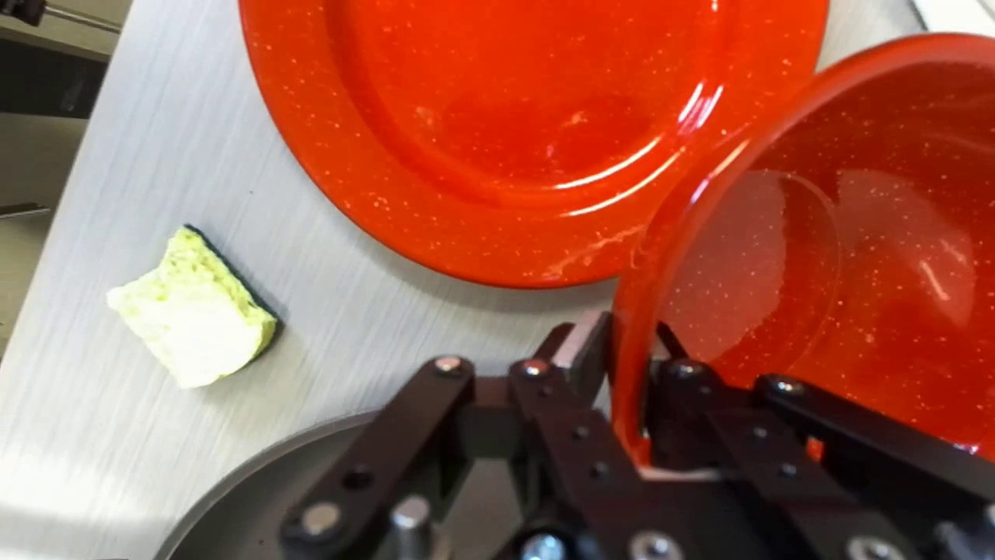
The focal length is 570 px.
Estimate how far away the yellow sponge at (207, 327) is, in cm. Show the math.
Physical span ≈ 6.1 cm
Endpoints: (155, 269), (241, 366)
Apparent span = √((241 - 155)² + (366 - 269)²) = 130 px
Distance = focal length · physical span / apparent span = 570 · 6.1 / 130 = 26.7 cm
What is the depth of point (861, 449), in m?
0.10
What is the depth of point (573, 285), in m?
0.28
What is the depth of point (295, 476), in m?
0.30
